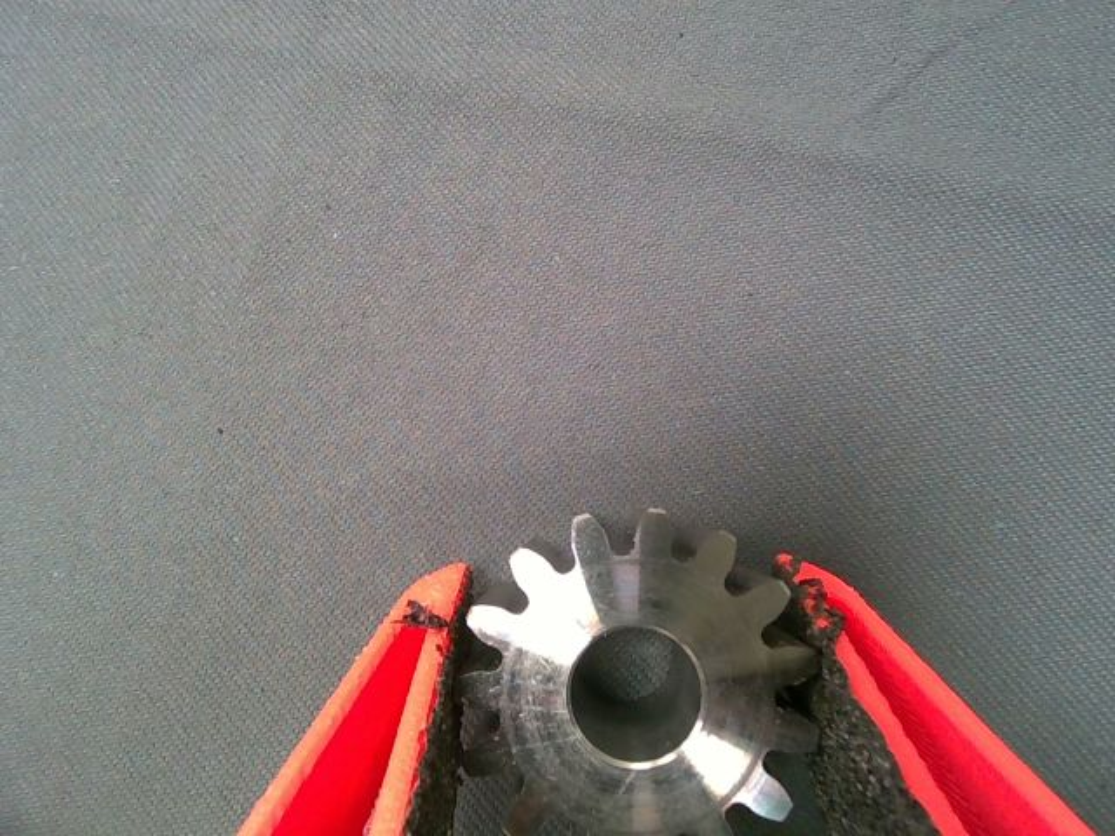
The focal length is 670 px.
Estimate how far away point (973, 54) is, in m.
0.112
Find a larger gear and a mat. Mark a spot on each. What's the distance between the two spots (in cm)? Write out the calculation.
Larger gear: at (638, 680), depth ≈ 8.4 cm
Mat: at (525, 260), depth ≈ 10.7 cm
Gap across the image ≈ 6.0 cm
Depth gap = 10.7 − 8.4 = 2.3 cm
Straight-line distance = √(gap across the image² + depth gap²) = √(6.0² + 2.3²) = 6.4 cm
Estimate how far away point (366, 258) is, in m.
0.107
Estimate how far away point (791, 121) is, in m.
0.110
